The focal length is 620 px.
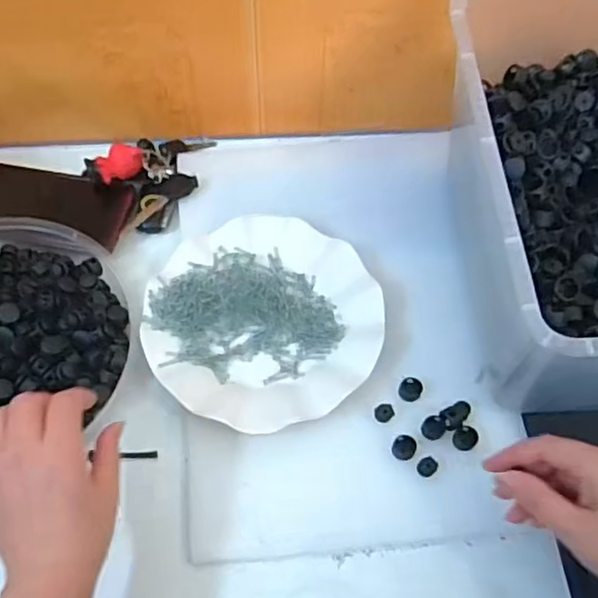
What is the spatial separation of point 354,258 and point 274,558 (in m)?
0.244

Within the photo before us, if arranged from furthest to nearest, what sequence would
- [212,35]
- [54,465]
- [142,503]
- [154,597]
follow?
[212,35]
[142,503]
[154,597]
[54,465]

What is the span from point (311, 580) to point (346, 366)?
158 millimetres

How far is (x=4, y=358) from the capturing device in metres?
0.454

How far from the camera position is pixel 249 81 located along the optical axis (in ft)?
1.912

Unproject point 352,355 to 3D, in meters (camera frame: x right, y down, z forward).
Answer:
(0.039, 0.046, 0.474)

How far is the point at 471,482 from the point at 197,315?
242 millimetres

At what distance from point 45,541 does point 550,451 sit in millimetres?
298

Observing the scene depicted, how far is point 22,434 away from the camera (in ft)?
1.129

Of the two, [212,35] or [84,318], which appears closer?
[84,318]

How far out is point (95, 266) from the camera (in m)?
0.516

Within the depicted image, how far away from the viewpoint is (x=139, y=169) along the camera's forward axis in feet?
1.880

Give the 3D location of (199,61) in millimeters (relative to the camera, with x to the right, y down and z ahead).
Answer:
(-87, -197, 568)

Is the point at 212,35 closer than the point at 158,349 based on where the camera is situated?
No

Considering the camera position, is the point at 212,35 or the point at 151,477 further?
the point at 212,35

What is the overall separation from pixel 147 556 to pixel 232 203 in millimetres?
318

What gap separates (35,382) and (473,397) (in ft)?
1.079

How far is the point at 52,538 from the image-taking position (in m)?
0.317

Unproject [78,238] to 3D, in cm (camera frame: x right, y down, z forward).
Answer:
(-18.6, -4.7, 52.5)

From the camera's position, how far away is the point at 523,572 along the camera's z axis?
0.410m

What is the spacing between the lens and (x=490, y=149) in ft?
1.325

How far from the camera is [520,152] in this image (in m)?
0.468

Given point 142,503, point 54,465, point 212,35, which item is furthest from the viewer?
point 212,35
